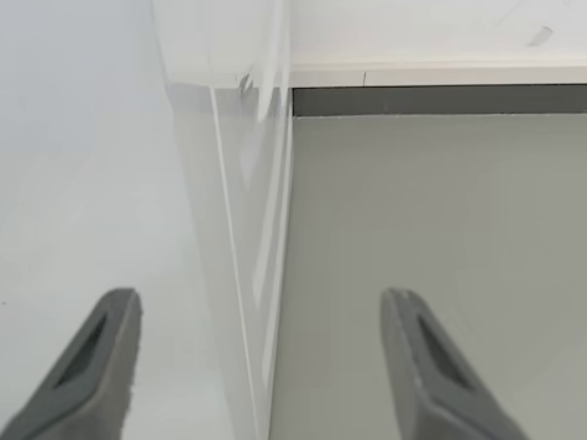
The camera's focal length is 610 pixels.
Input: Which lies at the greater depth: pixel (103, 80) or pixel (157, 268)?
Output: Pixel (157, 268).
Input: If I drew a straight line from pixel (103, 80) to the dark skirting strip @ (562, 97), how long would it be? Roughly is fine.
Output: 763 millimeters.
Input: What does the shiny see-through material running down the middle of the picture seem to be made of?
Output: It seems to be made of clear plastic.
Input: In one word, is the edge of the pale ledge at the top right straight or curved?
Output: Straight
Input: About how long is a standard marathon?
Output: About 42.2 kilometres
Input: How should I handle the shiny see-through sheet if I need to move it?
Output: Hold it gently by an edge and move it slowly so it doesn't crease or scratch.
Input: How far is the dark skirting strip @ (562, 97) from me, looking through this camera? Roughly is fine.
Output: 812 millimeters.
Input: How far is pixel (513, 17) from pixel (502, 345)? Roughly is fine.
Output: 403 millimeters.
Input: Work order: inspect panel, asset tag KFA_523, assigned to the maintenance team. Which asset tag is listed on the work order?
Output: KFA_523
